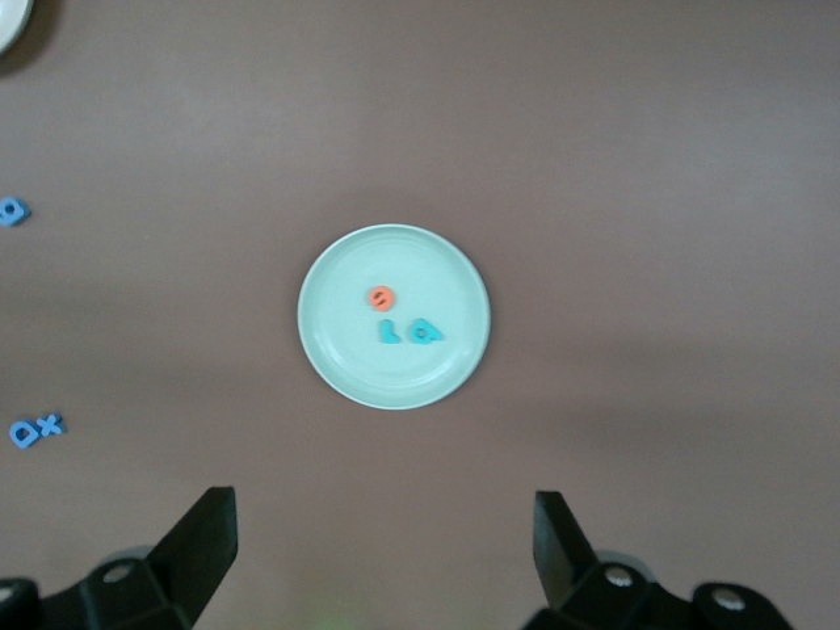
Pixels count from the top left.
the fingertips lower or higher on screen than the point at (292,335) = lower
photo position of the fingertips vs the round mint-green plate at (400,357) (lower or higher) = lower
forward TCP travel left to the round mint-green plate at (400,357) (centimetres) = 39.1
